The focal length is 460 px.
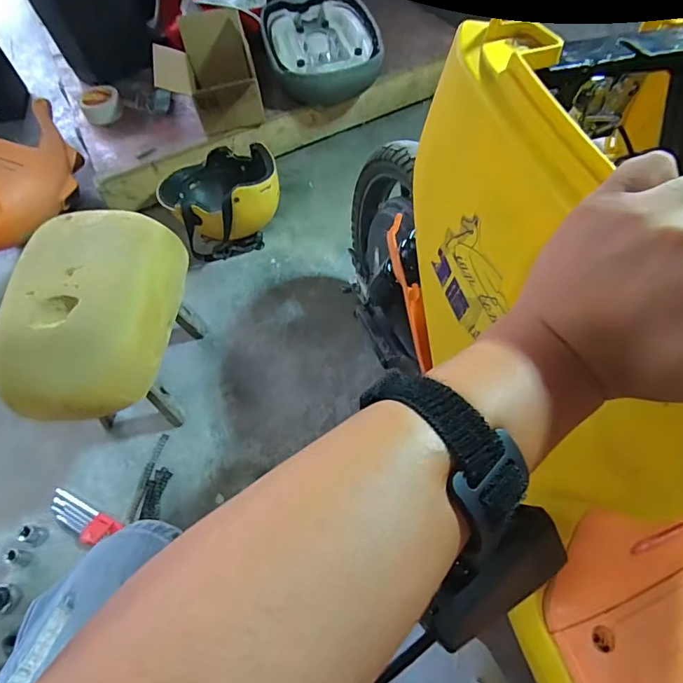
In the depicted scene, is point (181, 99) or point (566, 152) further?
point (181, 99)

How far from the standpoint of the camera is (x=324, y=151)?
1.23 m

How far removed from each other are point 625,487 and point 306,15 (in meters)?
1.36

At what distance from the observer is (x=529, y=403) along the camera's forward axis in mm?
190

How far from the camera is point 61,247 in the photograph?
693 mm

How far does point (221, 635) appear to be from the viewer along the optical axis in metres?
0.12

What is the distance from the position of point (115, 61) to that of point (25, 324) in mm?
925

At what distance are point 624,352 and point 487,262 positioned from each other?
135 millimetres

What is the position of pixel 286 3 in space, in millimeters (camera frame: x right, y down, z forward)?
(-145, -905, 1217)

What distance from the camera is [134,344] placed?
26.13 inches

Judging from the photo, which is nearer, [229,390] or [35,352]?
[35,352]

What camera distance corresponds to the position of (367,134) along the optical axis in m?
1.25

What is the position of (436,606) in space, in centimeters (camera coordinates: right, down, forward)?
(3.8, 10.7, 18.9)

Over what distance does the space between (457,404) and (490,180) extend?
7.05 inches

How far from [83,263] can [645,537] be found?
2.445ft

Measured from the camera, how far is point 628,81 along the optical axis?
34.4 cm

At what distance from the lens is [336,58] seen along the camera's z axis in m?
1.08

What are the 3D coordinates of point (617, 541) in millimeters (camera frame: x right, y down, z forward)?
(242, 175, 408)

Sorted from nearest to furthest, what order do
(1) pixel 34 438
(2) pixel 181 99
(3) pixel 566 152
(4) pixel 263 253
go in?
(3) pixel 566 152 < (1) pixel 34 438 < (4) pixel 263 253 < (2) pixel 181 99

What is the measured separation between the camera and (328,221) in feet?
3.61

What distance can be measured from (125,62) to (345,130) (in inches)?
24.13

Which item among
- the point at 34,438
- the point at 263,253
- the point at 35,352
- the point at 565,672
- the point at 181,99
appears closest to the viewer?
the point at 565,672

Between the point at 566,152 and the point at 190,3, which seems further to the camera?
the point at 190,3
